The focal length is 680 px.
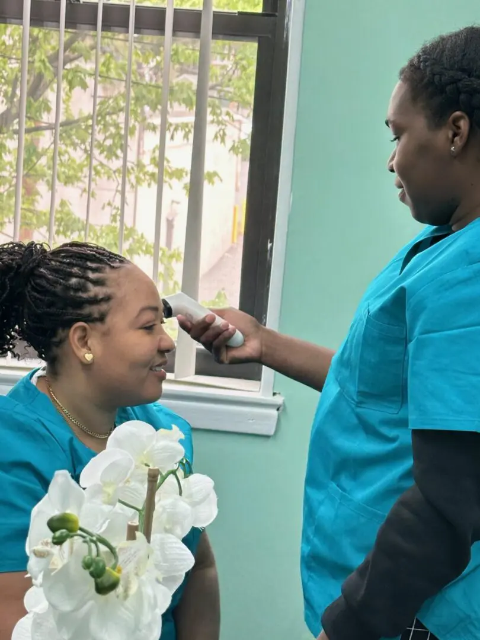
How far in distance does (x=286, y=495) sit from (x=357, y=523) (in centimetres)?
72

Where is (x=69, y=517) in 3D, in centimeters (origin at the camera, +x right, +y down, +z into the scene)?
(-11, 12, 42)

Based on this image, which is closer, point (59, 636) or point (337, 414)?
point (59, 636)

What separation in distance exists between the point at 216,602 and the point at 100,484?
30.6 inches

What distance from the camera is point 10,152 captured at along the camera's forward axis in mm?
1622

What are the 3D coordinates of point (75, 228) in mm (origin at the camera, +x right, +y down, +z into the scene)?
(-389, -216, 1615)

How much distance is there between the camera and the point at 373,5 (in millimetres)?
1425

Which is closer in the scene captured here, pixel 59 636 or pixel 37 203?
pixel 59 636

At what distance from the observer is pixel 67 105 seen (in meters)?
1.58

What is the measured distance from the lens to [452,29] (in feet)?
4.69

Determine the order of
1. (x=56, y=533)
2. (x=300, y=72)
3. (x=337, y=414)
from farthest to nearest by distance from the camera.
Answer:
(x=300, y=72), (x=337, y=414), (x=56, y=533)

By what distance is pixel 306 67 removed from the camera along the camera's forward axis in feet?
4.76

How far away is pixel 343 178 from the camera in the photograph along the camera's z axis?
4.82 feet

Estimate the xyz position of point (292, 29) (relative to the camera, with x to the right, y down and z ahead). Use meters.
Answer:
(0.11, -0.61, 1.44)

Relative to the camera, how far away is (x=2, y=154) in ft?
5.32

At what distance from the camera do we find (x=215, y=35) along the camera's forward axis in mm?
1576

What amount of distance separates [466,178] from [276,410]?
0.86 metres

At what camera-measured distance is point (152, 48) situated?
5.09 feet

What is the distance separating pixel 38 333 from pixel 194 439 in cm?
61

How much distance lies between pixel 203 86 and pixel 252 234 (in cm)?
35

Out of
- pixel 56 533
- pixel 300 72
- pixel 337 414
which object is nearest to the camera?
pixel 56 533

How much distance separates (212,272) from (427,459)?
3.36 ft

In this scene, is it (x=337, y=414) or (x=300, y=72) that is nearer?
(x=337, y=414)
